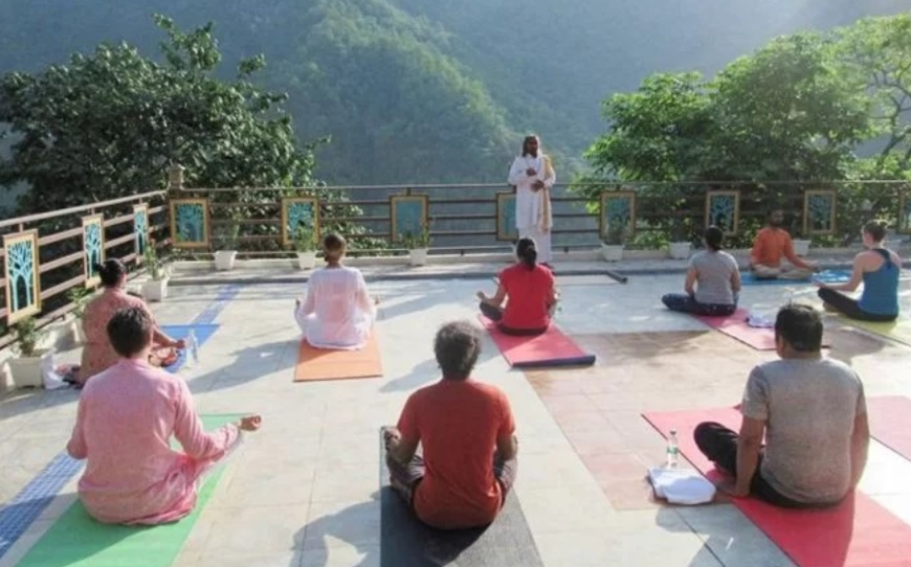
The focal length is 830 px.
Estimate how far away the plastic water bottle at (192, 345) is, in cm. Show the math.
Edge pixels: (189, 330), (197, 365)
Real span ≈ 25.7 cm
Span in the image = √((197 - 189)² + (365 - 330)²) = 36 px
Depth = focal length · real span / span in the image = 830 · 25.7 / 36 = 592.5 cm
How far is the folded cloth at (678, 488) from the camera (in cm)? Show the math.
Edge pixels: (650, 483), (716, 488)
Real span ≈ 27.4 cm
Span in the image = √((716 - 650)² + (488 - 483)²) = 66 px
Depth = focal length · real span / span in the image = 830 · 27.4 / 66 = 344.6 cm
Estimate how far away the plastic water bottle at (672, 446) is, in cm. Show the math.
Edge pixels: (673, 429), (672, 468)
Real span ≈ 17.2 cm
Span in the image = √((673 - 672)² + (468 - 429)²) = 39 px
Depth = focal length · real span / span in the image = 830 · 17.2 / 39 = 366.1 cm
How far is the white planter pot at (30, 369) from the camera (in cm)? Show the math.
Edge pixels: (8, 363), (53, 363)
Real span ≈ 28.9 cm
Span in the image = 53 - 8 = 45 px
Depth = focal length · real span / span in the image = 830 · 28.9 / 45 = 533.0 cm
